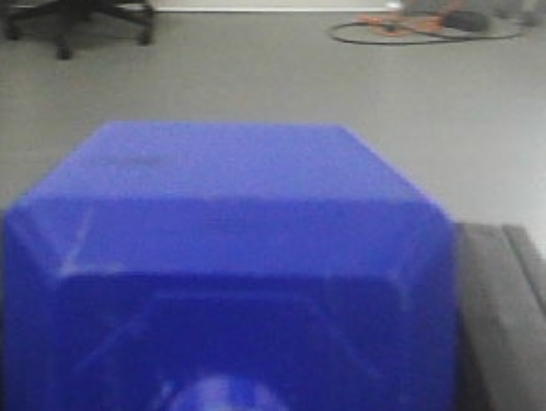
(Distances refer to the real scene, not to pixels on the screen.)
**Question:** dist the point at (539, 119) to the point at (307, 289)? No need to be exact.
**Answer:** 2.6 metres

**Question:** dist the point at (502, 26) to the point at (108, 69)? No need to be exact.
**Answer:** 1.3 metres

**Question:** dist the point at (474, 147) to the point at (251, 231)? No need to be exact.
**Answer:** 2.4 metres

**Question:** How far is the point at (175, 15) from where the picture was taken? No need to be exact.
**Answer:** 3.4 metres

**Question:** How much distance separates the camera from the point at (108, 69)? No need to be exact.
**Answer:** 2.9 metres

**Question:** The point at (539, 119) — depth? No need to be exact.
**Answer:** 2.5 metres

**Question:** What's the camera depth reading for the point at (502, 26)? No need to be exact.
**Answer:** 3.2 metres

